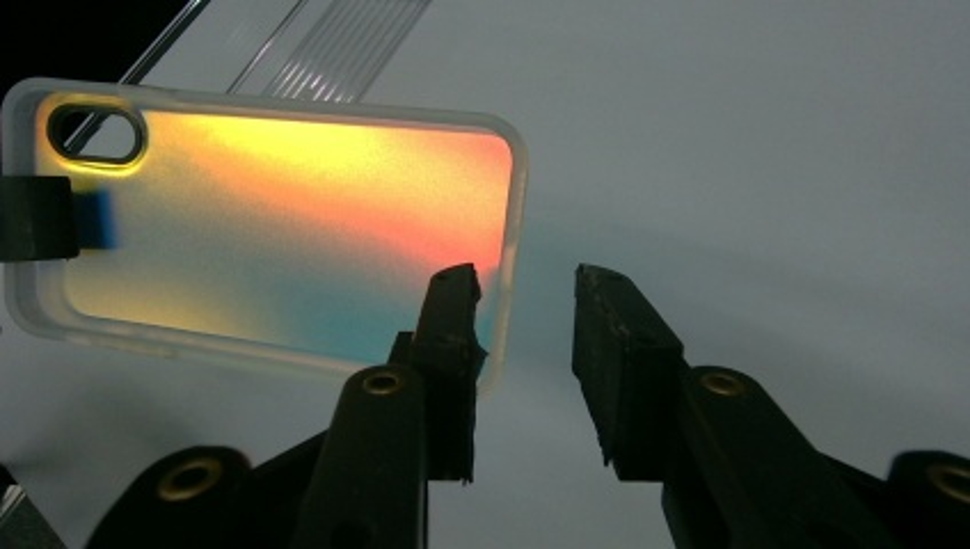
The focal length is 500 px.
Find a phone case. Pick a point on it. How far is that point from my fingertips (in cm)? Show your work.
Where the fingertips would meet: pixel (523, 302), depth ≈ 11.2 cm
Phone case: pixel (277, 211), depth ≈ 14.9 cm
Forward = object depth − fingertip depth = 14.9 − 11.2 = 3.7 cm
Right of the fingertips ≈ -7.0 cm
Down from the fingertips ≈ -2.5 cm
Distance = √(forward² + right² + down²) = √(3.7² + (-7.0)² + (-2.5)²) = 8.3 cm
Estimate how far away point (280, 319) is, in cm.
15.4
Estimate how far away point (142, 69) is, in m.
0.450
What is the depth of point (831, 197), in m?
0.215
